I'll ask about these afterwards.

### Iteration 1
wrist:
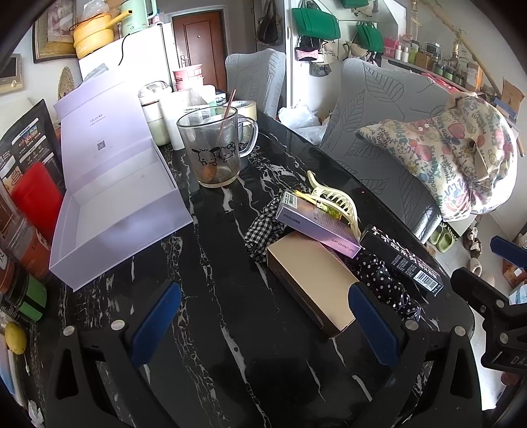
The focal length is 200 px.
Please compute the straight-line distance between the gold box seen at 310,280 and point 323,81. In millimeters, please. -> 2277

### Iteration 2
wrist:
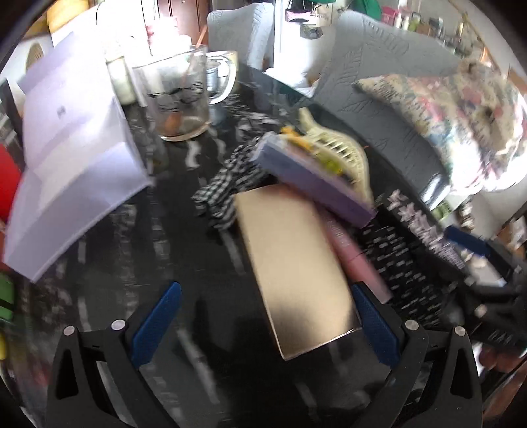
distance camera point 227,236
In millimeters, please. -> 156
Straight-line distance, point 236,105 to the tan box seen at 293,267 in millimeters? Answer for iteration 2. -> 261
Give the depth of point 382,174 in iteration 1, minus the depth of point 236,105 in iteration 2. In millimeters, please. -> 133

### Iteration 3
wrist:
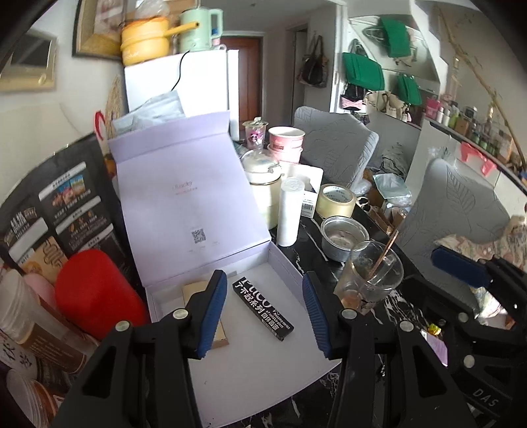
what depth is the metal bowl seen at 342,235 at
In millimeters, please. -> 415

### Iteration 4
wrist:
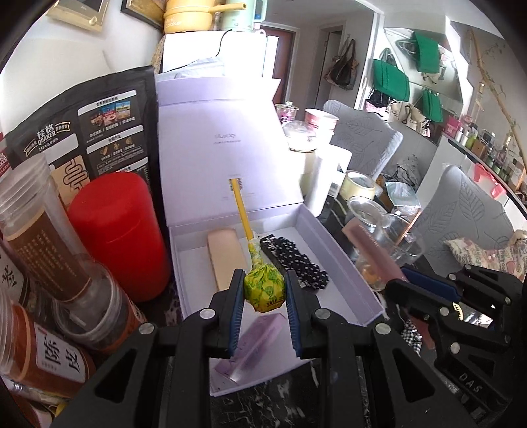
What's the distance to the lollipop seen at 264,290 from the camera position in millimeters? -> 103
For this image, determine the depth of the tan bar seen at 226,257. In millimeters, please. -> 260
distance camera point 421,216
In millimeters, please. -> 503
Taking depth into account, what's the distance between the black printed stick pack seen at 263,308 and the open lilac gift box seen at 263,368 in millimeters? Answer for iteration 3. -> 92
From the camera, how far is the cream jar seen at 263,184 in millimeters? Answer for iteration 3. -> 358
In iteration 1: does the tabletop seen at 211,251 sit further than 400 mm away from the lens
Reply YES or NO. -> NO.
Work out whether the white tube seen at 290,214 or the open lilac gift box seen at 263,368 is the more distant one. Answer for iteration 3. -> white tube
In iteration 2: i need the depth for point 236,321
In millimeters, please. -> 123
